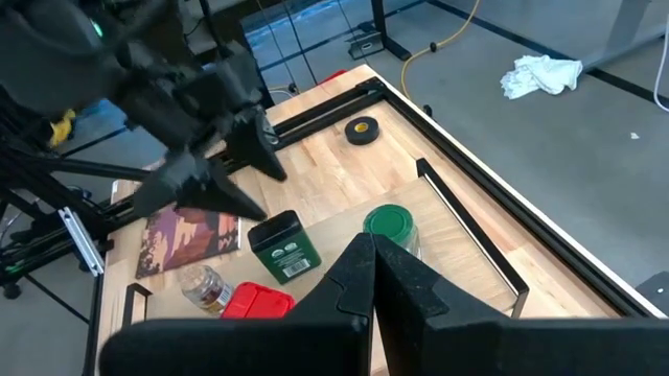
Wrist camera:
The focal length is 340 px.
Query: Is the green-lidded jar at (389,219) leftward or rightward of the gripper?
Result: The answer is right.
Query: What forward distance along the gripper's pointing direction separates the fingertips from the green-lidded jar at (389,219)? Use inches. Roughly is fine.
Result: Still 7 in.
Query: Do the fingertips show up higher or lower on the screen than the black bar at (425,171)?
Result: In the camera image, the fingertips appear lower than the black bar at (425,171).
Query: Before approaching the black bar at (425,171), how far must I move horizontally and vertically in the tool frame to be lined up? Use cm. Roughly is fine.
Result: The in-plane displacement from the gripper axis to the black bar at (425,171) amounts to 10 cm to the right and 8 cm down.
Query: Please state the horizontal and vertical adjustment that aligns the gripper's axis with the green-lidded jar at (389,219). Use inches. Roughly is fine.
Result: Move the gripper 1 in to the right and 3 in down.
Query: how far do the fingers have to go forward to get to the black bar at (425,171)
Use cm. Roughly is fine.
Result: That'd be 34 cm.
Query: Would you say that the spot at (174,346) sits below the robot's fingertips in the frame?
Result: Yes.
